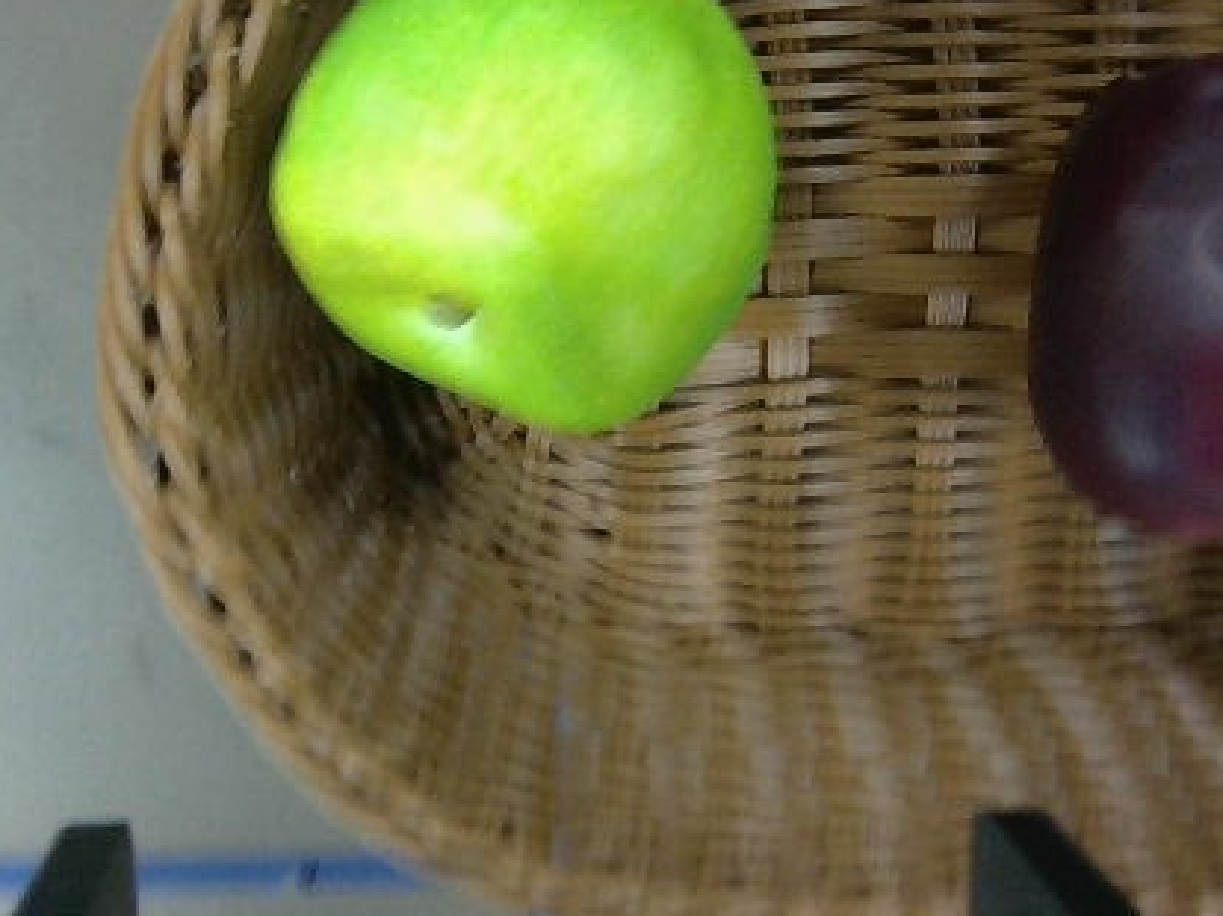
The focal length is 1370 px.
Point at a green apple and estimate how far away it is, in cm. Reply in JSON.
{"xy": [527, 158], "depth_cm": 20.4}
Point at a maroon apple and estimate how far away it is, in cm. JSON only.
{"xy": [1209, 252], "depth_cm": 22.5}
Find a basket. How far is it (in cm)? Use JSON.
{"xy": [695, 672], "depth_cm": 29.5}
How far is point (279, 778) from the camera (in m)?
0.326
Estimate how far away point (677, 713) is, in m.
0.288
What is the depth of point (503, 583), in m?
0.294
